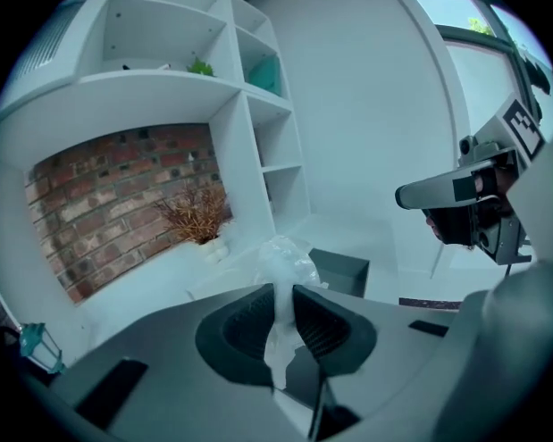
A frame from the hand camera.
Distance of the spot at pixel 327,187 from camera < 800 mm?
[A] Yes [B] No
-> A
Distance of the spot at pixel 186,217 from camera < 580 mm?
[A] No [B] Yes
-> B
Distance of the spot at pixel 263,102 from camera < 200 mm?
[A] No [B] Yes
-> A
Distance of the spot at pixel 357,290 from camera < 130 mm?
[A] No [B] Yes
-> A
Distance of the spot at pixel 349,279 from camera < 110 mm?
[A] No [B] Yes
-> A
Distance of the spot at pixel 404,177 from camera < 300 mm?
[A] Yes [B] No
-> B
